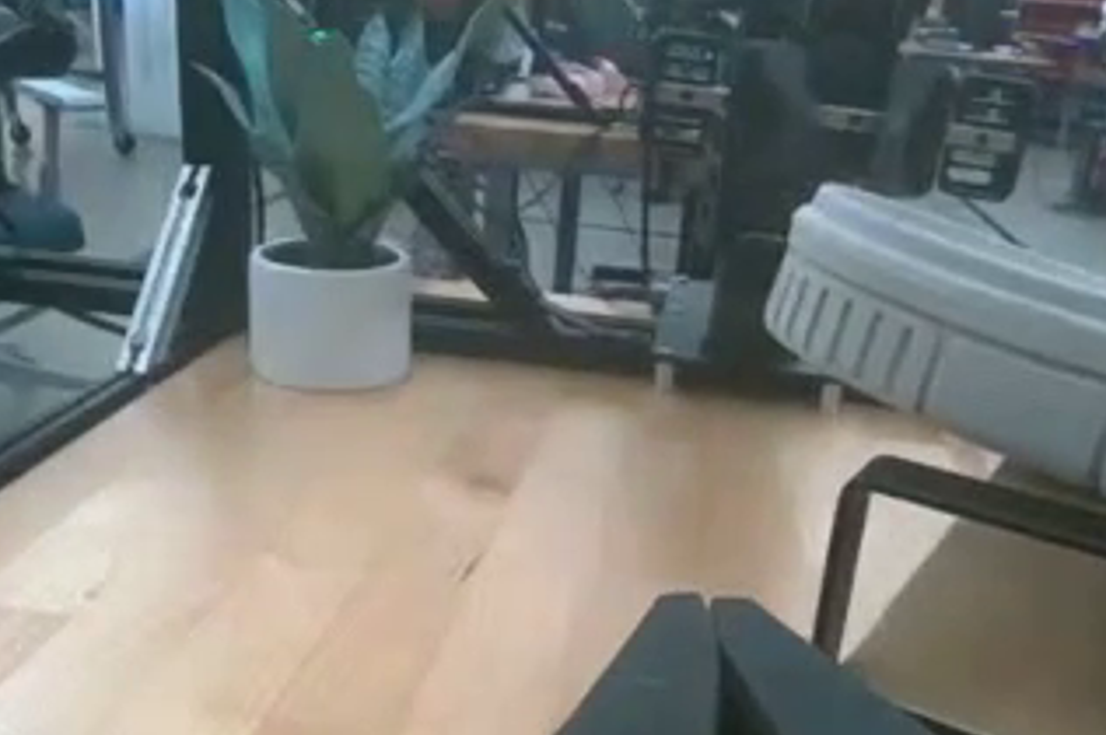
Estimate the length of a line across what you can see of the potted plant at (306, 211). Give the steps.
Physical size ≈ 20.5 cm
Opposite edges: (264, 380), (348, 44)
Size in pixels = √((348 − 264)² + (380 − 44)²) = 346 px
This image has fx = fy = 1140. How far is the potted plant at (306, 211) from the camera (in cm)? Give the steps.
Depth = focal length × physical size / size in pixels = 1140 × 20.5 / 346 = 67.5 cm
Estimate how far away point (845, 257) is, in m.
0.17
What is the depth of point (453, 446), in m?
0.62
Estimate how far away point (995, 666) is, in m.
0.15
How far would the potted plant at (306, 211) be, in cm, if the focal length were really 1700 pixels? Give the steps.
Depth = focal length × physical size / size in pixels = 1700 × 20.5 / 346 = 100.7 cm
